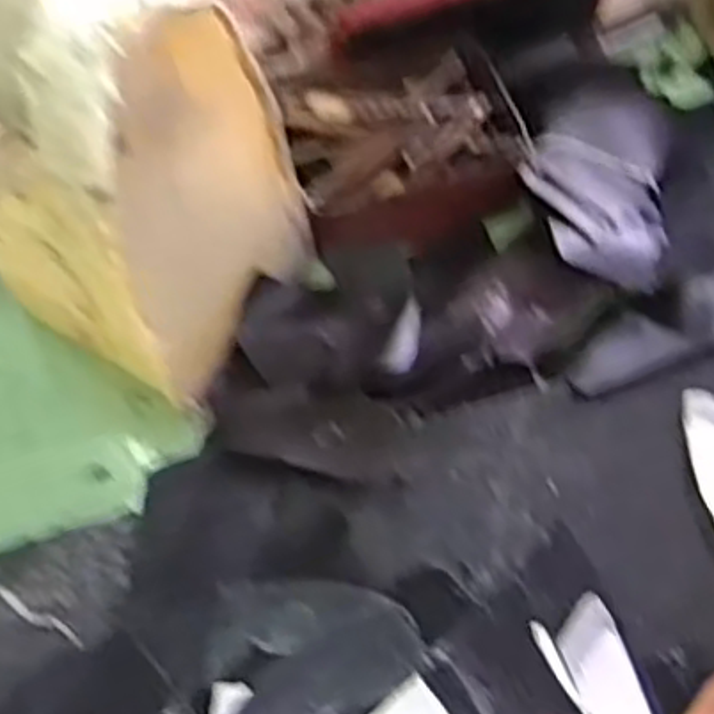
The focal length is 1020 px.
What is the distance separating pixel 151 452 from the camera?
525mm

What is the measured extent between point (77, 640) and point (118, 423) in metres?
0.12

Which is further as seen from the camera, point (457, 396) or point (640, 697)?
point (457, 396)

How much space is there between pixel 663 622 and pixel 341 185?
0.28 m

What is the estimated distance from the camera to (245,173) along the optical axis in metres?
0.49

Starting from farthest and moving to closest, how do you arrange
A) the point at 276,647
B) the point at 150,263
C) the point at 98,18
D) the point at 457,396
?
the point at 457,396 → the point at 150,263 → the point at 276,647 → the point at 98,18

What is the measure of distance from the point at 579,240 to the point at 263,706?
0.924 ft

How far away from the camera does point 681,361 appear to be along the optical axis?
50.4 cm

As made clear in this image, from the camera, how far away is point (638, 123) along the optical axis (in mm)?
593

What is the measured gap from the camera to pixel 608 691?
38.8cm

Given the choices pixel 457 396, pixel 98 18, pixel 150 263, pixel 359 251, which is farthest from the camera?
pixel 359 251

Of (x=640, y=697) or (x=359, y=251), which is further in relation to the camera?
(x=359, y=251)

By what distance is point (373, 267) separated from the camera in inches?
22.09

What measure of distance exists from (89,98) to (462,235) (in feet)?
0.83

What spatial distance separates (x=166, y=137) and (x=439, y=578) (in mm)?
208

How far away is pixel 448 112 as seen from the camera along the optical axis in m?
0.57

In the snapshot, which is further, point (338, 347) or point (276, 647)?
point (338, 347)

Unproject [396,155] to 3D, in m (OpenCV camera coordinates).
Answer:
(0.023, -0.105, 0.560)

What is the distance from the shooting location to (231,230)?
50.4 cm

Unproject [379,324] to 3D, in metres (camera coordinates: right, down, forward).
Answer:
(0.013, -0.016, 0.542)

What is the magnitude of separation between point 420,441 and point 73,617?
176mm

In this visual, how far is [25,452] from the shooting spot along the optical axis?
1.737ft

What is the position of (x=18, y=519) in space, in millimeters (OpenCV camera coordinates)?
(-163, 80, 511)
